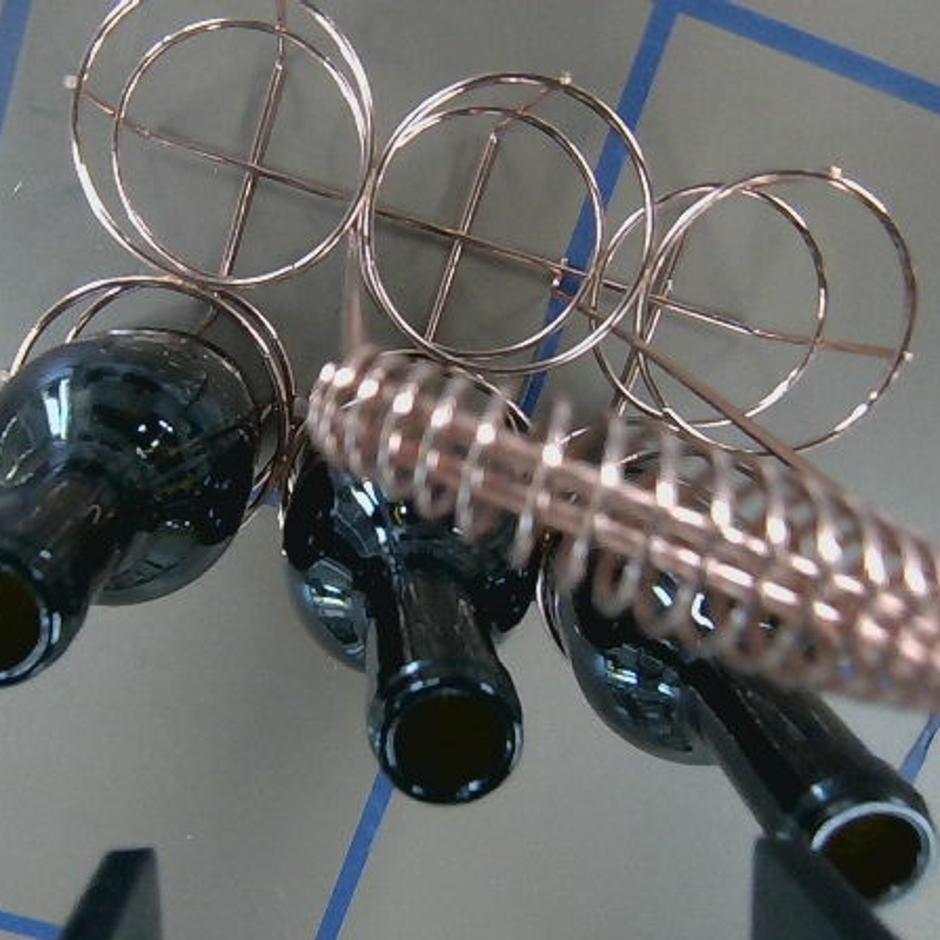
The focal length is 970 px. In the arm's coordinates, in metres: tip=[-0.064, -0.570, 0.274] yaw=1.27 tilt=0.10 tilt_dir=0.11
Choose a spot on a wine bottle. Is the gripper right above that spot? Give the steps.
Wine bottle: at (116, 442)
Spot straight below the gripper: (433, 782)
Gap right in the picture ≈ -0.068 m
Gap up in the picture ≈ 0.062 m
Picture right, in the arm's axes = (cos(yaw), sin(yaw)) = (cos(1.27), sin(1.27)) = (0.296, 0.955)
Picture up, in the arm's axes = (-sin(yaw), cos(yaw)) = (-0.955, 0.296)
Move = gap right * picture right + gap up * picture up = -0.068 * (0.296, 0.955) + 0.062 * (-0.955, 0.296) = (-0.079, -0.047) m
Goal = tip + move = (-0.064, -0.570) + (-0.079, -0.047) = (-0.143, -0.617) m
Distance to move = sqrt((-0.079)^2 + (-0.047)^2) = 0.092 m
Lined up (within 0.02 m)? 0.092 >= 0.02, so no
